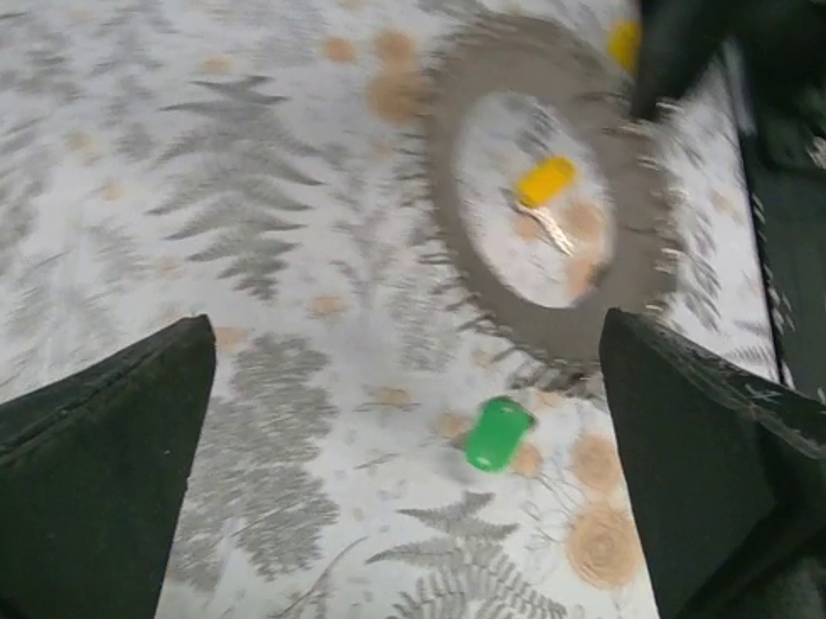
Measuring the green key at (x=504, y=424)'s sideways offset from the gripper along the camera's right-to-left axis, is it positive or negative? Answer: Negative.
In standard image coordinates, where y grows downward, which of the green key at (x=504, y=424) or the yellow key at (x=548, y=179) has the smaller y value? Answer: The yellow key.
